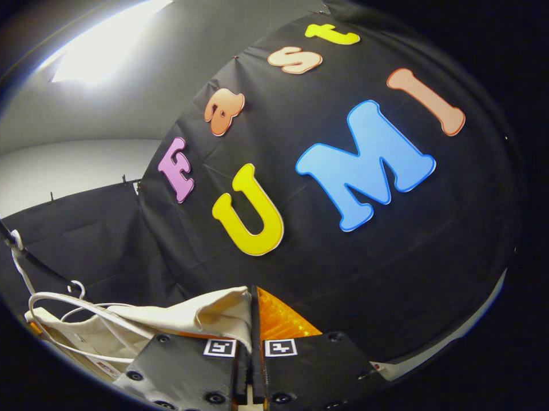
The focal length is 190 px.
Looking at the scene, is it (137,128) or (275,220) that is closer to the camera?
(275,220)

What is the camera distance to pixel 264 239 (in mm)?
594

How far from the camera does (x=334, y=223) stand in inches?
19.75

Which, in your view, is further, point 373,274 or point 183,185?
point 183,185

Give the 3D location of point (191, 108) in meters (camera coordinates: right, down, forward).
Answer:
(-0.412, -0.584, 0.762)

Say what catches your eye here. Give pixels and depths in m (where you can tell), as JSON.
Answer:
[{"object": "cream cloth garment", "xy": [202, 317], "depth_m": 0.079}, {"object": "black hanging rail", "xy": [5, 231]}]

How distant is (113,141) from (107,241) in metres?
1.964

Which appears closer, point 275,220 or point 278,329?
point 278,329

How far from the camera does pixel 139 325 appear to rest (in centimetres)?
6.9

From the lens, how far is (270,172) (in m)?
0.582

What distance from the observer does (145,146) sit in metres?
2.056

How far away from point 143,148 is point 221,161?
2.251 meters

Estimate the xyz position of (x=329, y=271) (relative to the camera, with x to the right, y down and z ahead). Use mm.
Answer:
(174, 227, 516)

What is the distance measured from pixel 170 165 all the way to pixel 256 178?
55.4 centimetres

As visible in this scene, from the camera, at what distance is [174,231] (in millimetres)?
827

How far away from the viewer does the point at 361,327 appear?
0.452 meters

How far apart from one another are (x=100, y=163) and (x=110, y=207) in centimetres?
139.0

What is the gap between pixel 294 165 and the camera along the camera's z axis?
54.1 centimetres
